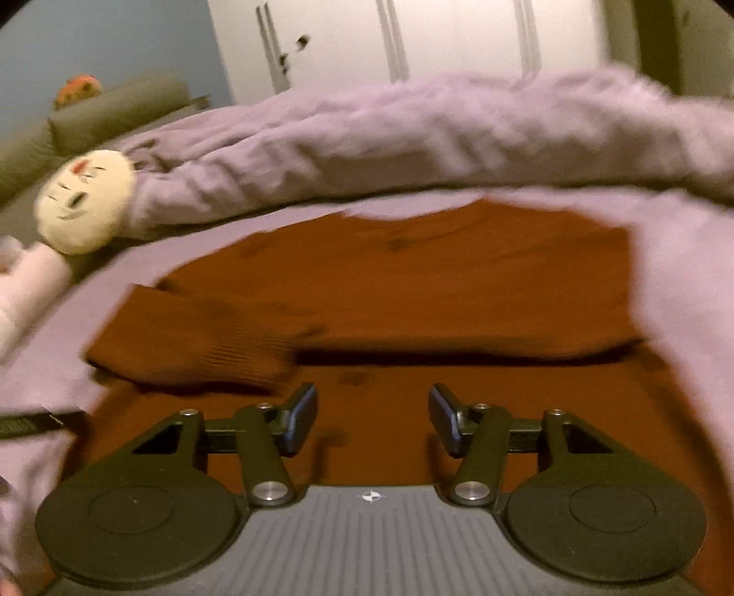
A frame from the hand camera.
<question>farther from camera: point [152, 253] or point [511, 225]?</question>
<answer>point [152, 253]</answer>
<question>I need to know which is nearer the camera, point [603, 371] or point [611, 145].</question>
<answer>point [603, 371]</answer>
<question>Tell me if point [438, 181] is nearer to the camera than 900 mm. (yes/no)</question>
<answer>yes</answer>
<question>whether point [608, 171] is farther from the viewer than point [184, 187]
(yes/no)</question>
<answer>no</answer>
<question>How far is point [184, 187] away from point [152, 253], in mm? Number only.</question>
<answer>137</answer>
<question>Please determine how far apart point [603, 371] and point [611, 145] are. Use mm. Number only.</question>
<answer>356</answer>
